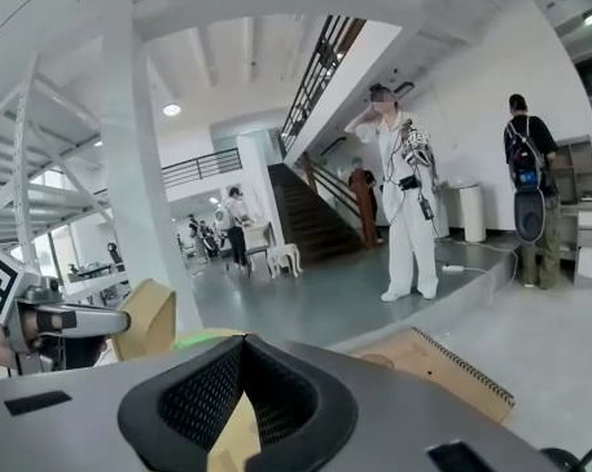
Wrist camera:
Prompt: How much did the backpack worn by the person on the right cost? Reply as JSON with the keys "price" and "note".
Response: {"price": null, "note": "The photo doesn't show what the backpack cost, so I can't tell."}

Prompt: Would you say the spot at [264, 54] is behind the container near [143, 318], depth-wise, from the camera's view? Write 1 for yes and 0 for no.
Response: 1

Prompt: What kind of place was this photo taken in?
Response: It was taken indoors, in a large white-walled room that looks like a workshop or studio.

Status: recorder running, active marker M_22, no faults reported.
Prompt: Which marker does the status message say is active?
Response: Marker M_22.

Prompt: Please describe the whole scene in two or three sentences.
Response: This is a wide-angle view of a large, bright room with white walls, a staircase and railings on an upper level. A person dressed in white stands with one hand raised to their head, while someone with a backpack faces away on the right and others are further back. In the foreground there is a dark grey surface with a black-rimmed opening, with cardboard-coloured items nearby.

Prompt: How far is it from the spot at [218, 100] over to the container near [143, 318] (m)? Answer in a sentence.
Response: It's about 7.31 m.

